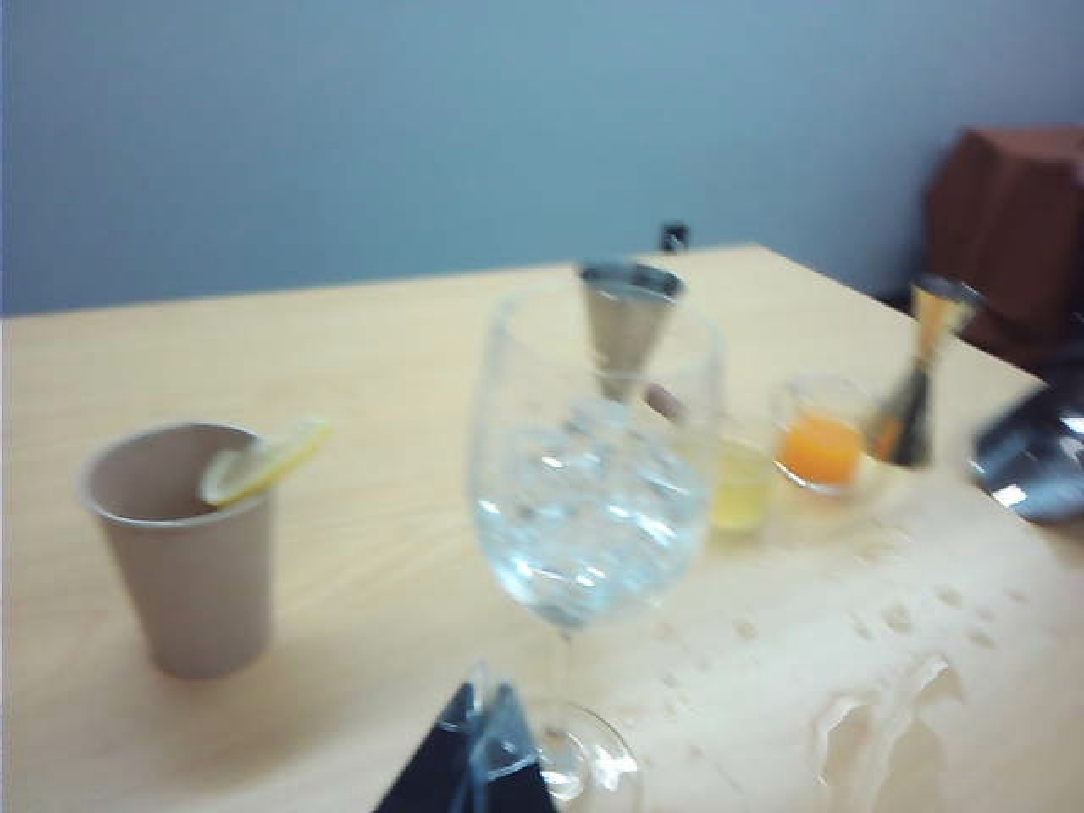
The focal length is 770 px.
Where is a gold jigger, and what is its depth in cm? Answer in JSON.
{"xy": [942, 304], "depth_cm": 50.1}
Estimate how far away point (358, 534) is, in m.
0.433
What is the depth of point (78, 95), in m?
1.433
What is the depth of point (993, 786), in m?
0.332
